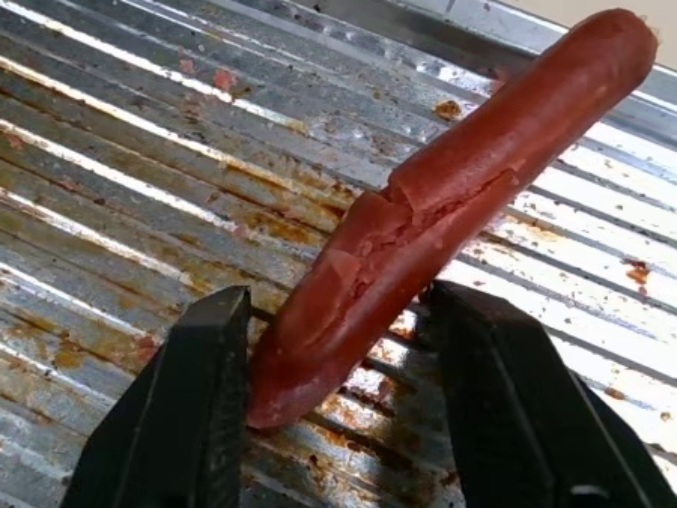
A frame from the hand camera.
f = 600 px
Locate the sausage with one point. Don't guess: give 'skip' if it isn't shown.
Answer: [449, 205]
